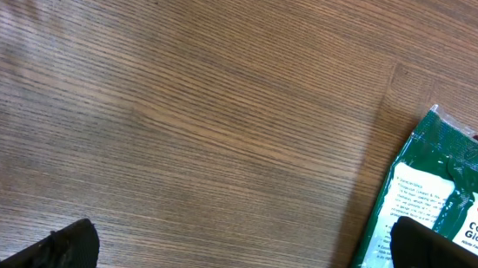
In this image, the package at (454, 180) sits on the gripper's right.
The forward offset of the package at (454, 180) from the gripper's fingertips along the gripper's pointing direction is 10.6 cm.
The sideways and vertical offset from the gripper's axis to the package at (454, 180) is 16.0 cm to the right and 5.3 cm down.
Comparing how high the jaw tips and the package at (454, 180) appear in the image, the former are lower.
